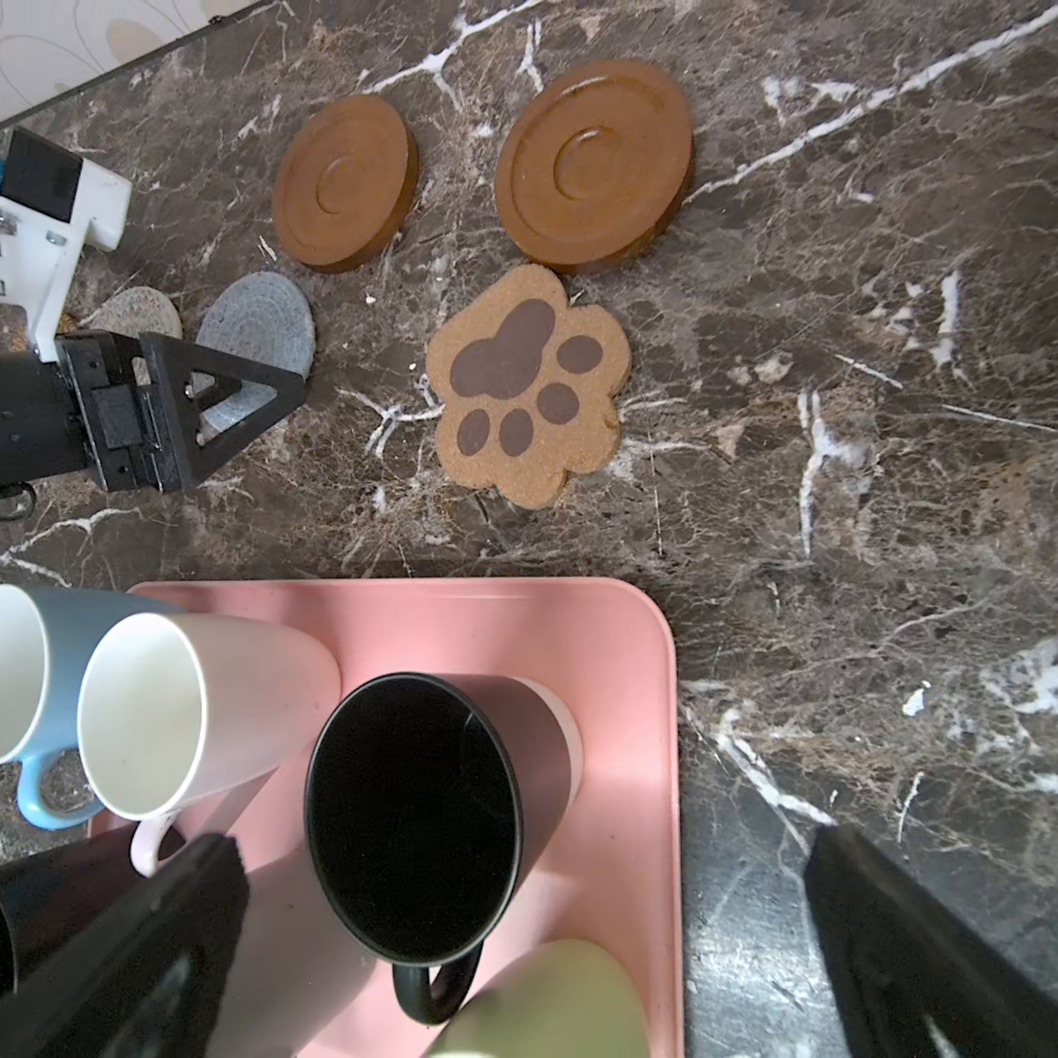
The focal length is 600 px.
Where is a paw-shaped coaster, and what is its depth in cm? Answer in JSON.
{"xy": [530, 361], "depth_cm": 31.9}
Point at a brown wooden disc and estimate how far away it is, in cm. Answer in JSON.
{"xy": [594, 163], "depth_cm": 32.0}
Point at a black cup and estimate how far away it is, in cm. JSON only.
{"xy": [442, 780], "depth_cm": 28.3}
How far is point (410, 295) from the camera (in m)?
0.364
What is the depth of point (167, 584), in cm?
38.8
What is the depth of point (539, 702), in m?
0.255
